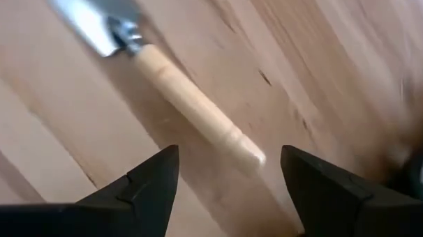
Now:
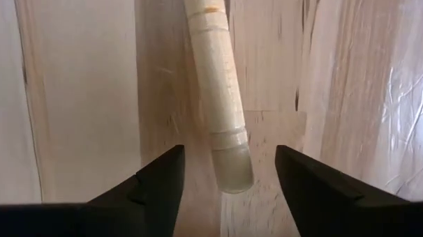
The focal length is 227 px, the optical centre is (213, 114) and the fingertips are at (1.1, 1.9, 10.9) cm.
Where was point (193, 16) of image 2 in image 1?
[153, 78]
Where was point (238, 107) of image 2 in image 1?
[221, 117]
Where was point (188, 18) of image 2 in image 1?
[152, 81]
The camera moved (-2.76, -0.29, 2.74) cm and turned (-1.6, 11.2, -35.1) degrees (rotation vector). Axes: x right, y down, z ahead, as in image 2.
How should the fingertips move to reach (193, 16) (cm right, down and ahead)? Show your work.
Same point in image 1: (153, 78)
Lens distortion: small
With the camera's turn undone = (153, 78) rotated by (1.6, -11.2, 35.1) degrees = (142, 26)
Shift in x = 142 - 193 = -51 px
Pixels from centre = 142 - 213 = -71 px
Depth = (focal length × move right - pixels from centre × move ahead) / shift = (227 × (-2.76) - (-71) × 2.74) / (-51) = (-626.52 - (-194.54)) / (-51) = -431.98 / (-51) = 8.5 cm
Right of the camera = (x - centre x) × depth / focal length = (193 - 213) × 8.5 / 227 = -0.7 cm
Down from the camera = (y - centre y) × depth / focal length = (16 - 114) × 8.5 / 227 = -3.7 cm
Offset = (right, down, depth) - fingertips = (-0.7, -3.7, 8.5) - (1.1, 1.9, 10.9) = (-1.8, -5.6, -2.4) cm
Between the fingers? no
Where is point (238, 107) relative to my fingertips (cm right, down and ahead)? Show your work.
Same point in image 1: (221, 117)
Lens distortion: small
With the camera's turn undone = (221, 117) rotated by (1.6, -11.2, 35.1) degrees = (178, 102)
Shift in x = 178 - 238 = -60 px
Pixels from centre = 178 - 213 = -35 px
Depth = (focal length × move right - pixels from centre × move ahead) / shift = (227 × (-2.76) - (-35) × 2.74) / (-60) = (-626.52 - (-95.9)) / (-60) = -530.62 / (-60) = 8.8 cm
Right of the camera = (x - centre x) × depth / focal length = (238 - 213) × 8.8 / 227 = 1.0 cm
Down from the camera = (y - centre y) × depth / focal length = (107 - 114) × 8.8 / 227 = -0.3 cm
Offset = (right, down, depth) - fingertips = (1.0, -0.3, 8.8) - (1.1, 1.9, 10.9) = (-0.1, -2.2, -2.1) cm
Between the fingers? no
